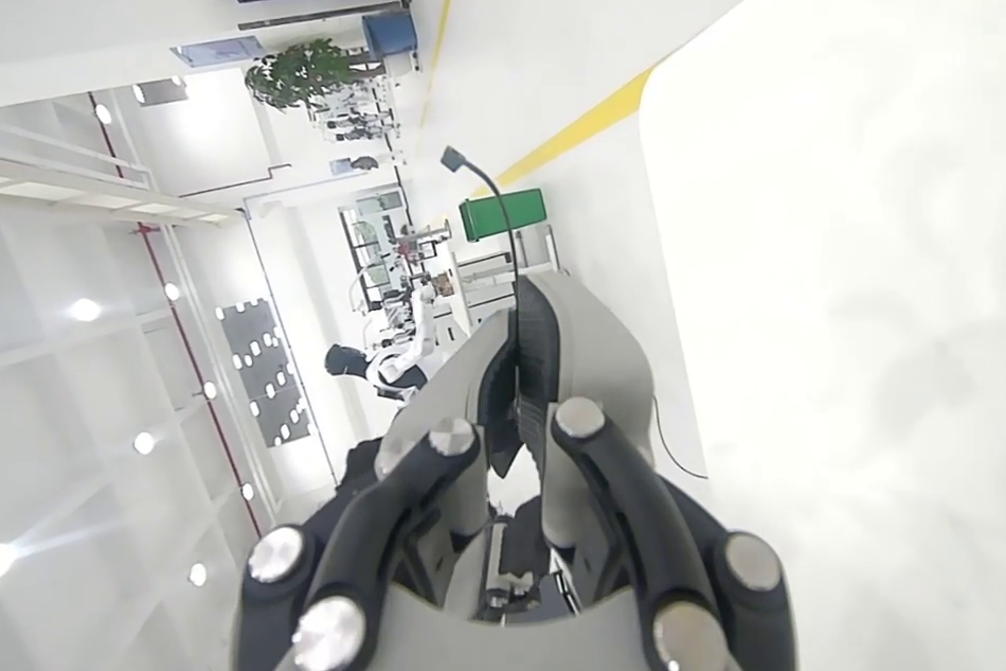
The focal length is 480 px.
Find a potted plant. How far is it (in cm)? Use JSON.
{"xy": [291, 77], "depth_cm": 486.9}
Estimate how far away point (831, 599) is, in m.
0.370
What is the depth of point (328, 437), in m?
7.031
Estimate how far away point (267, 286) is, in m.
6.868
